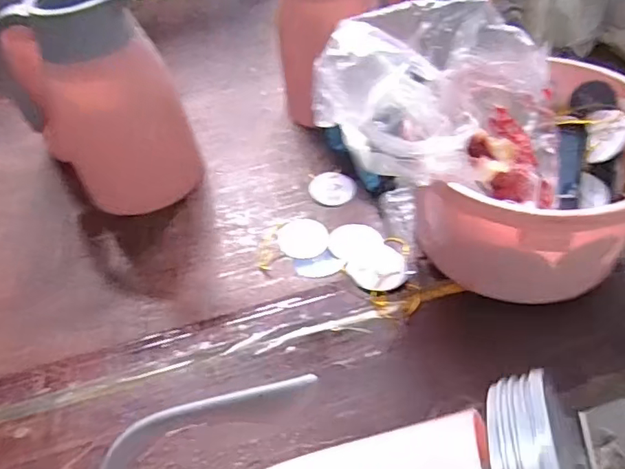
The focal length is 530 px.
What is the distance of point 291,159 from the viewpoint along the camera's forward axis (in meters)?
0.66

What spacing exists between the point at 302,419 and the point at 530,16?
815mm

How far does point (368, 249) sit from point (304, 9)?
30.4 cm

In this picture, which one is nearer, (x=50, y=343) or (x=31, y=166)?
(x=50, y=343)

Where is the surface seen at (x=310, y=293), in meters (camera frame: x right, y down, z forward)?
(-0.002, 0.058, 0.521)

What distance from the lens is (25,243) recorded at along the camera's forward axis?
0.61m

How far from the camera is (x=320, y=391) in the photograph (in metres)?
0.45

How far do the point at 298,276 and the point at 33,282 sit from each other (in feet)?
0.92

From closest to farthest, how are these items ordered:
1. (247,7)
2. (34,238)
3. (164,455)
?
(164,455) < (34,238) < (247,7)

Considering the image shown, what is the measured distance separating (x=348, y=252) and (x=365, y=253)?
0.02 m

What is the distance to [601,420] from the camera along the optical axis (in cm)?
114.2

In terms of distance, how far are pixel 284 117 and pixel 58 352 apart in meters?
0.41

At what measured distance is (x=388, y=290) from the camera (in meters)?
0.51

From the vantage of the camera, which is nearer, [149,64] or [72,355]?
[72,355]

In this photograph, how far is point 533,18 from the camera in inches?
36.69

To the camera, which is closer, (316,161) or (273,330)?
(273,330)

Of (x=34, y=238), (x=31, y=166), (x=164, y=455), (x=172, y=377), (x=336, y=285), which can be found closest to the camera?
(x=164, y=455)

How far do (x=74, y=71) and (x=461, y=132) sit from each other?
1.251 ft

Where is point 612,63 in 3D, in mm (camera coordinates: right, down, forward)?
(1165, -664, 2033)

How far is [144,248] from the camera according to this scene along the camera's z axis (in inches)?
23.23

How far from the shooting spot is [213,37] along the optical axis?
949 mm

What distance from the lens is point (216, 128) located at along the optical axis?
28.14 inches

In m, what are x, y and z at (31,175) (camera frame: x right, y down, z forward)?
(-0.360, -0.076, 0.691)
